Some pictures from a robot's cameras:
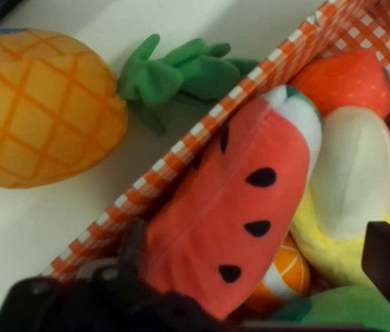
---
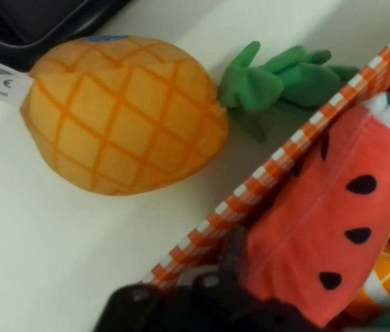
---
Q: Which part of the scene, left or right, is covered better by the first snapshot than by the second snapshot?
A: Right.
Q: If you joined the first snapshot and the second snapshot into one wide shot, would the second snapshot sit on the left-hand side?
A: Yes.
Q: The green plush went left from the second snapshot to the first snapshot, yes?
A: Yes.
